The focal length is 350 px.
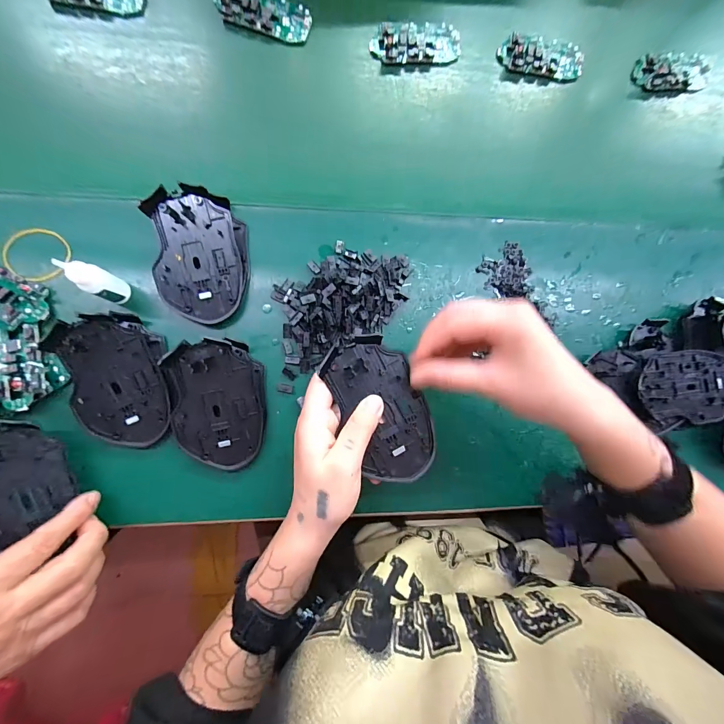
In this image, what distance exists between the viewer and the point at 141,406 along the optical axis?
30.6cm

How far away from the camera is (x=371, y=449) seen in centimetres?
27.1

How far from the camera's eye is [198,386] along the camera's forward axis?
0.999 ft

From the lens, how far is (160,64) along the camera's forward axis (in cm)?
35.4

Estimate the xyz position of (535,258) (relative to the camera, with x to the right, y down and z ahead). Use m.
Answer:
(0.184, -0.109, 0.371)

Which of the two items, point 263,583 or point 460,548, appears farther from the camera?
point 460,548

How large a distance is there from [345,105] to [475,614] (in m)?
0.472

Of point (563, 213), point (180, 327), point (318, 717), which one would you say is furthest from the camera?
point (563, 213)

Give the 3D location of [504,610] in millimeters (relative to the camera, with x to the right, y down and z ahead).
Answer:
(90, 157, 222)

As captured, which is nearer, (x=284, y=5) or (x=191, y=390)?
(x=191, y=390)

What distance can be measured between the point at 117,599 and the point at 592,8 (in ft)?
5.949

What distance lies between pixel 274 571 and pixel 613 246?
1.508 ft

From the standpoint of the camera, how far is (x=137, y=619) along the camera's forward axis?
3.693 ft

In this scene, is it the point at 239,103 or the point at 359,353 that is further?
the point at 239,103

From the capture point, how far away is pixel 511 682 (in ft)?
0.603

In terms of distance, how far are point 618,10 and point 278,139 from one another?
0.612 metres

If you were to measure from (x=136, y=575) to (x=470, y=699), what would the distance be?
1.378 metres

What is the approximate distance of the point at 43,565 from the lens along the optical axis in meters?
0.250

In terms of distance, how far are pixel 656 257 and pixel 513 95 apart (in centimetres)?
24.2

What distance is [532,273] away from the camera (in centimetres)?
37.1

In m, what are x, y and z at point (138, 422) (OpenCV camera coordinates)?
(-0.195, 0.053, 0.307)

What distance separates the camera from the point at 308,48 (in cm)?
37.5

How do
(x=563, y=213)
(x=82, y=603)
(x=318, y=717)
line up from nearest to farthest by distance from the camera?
(x=318, y=717) → (x=82, y=603) → (x=563, y=213)
